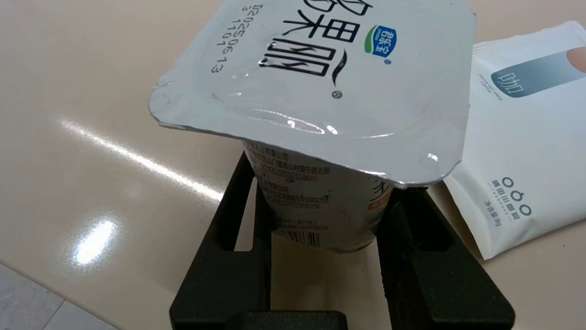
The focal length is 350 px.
Input: Figure out whether the spot at (483,78) or the spot at (122,180) is nearer the camera.
Output: the spot at (122,180)
Input: Distance of the white sachet at pixel (542,147) from the lens?
Output: 14.8 cm
Input: Say the depth of the spot at (31,171).
Output: 13.1 cm
